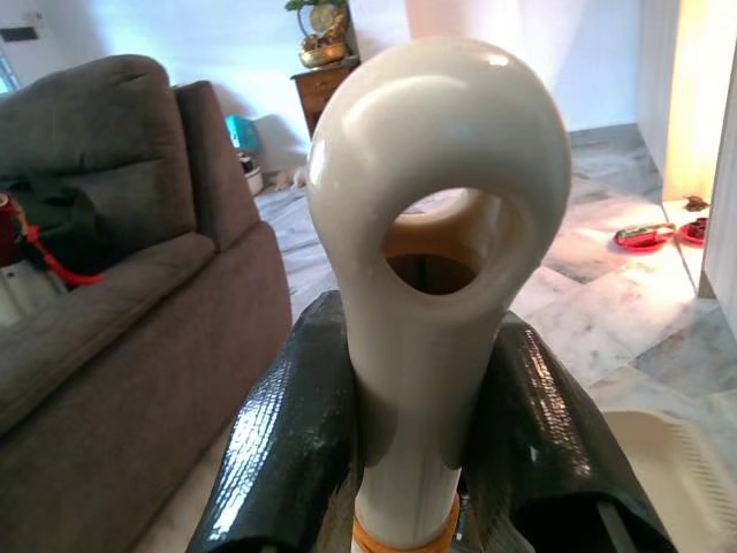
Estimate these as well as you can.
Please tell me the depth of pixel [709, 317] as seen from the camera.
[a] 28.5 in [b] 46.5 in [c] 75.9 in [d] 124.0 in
[b]

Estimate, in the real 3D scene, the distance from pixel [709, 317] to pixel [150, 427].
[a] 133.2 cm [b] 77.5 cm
[a]

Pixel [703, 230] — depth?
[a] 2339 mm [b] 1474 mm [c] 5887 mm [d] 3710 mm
[b]

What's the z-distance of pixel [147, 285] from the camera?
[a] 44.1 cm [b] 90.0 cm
[b]

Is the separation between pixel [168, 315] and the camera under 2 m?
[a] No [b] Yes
[b]

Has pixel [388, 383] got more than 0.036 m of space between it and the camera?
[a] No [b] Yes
[b]

